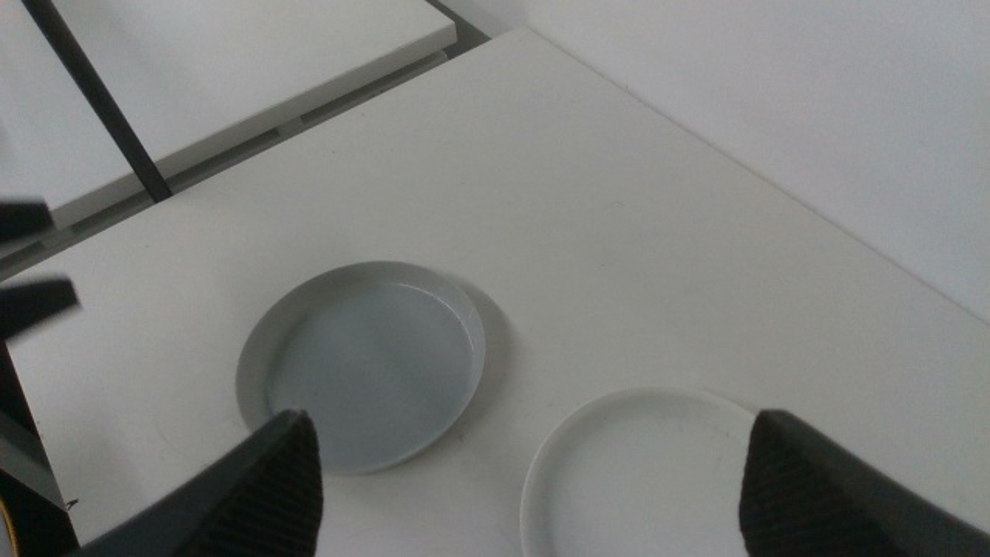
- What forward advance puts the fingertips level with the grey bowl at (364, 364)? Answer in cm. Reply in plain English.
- Along the tool axis, the grey bowl at (364, 364) sits beyond the tool tip by 37.3 cm.
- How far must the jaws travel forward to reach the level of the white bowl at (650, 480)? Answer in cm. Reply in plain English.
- The along-axis distance from the fingertips to the white bowl at (650, 480) works out to 28.6 cm.
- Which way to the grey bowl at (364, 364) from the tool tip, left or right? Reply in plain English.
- With the gripper as reference, the grey bowl at (364, 364) sits to the left.
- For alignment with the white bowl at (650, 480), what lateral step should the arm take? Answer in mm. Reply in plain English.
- Lining my fingers up with the white bowl at (650, 480) takes a sideways move of 96 mm to the right.
